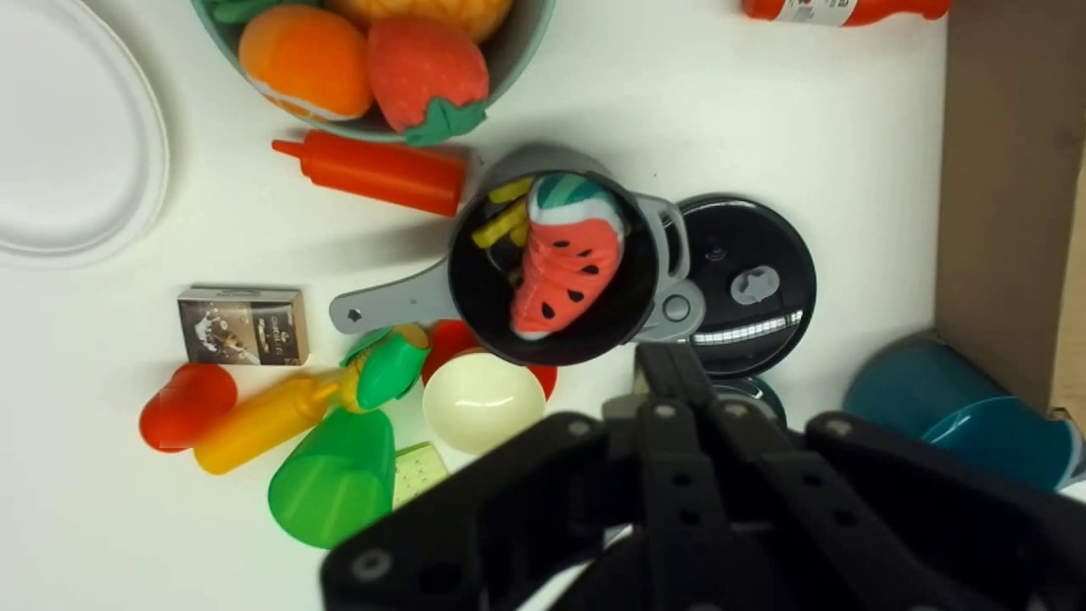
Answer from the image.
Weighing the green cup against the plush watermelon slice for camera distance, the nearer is the plush watermelon slice.
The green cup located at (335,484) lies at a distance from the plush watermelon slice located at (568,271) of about twenty-four centimetres.
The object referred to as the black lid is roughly eleven centimetres long.
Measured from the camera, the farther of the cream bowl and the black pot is the cream bowl.
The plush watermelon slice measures six centimetres across.
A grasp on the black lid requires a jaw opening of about eight centimetres.
